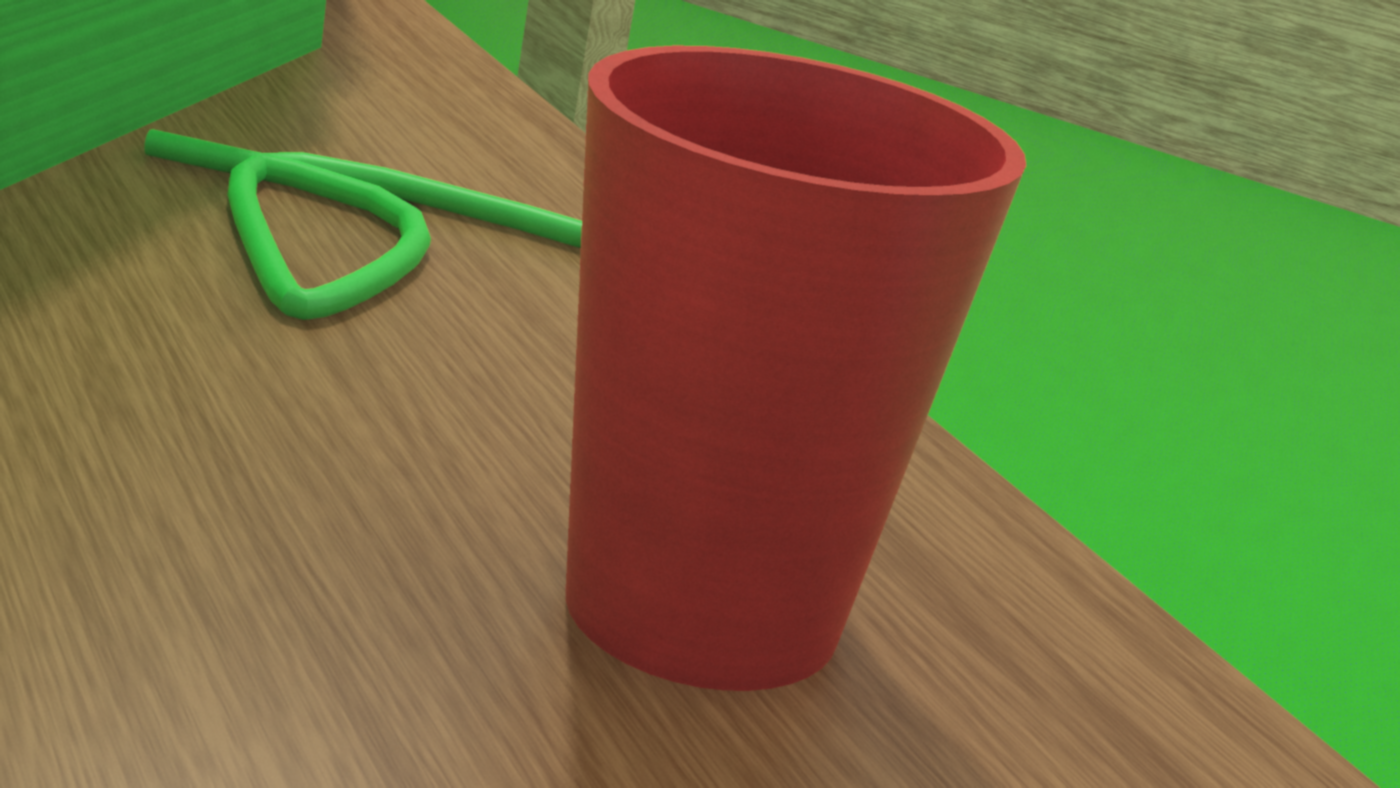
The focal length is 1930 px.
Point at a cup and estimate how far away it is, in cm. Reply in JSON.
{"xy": [759, 345], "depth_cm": 27.0}
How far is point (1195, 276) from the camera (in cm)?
304.1
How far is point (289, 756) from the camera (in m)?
0.27
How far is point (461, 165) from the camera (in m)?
0.51
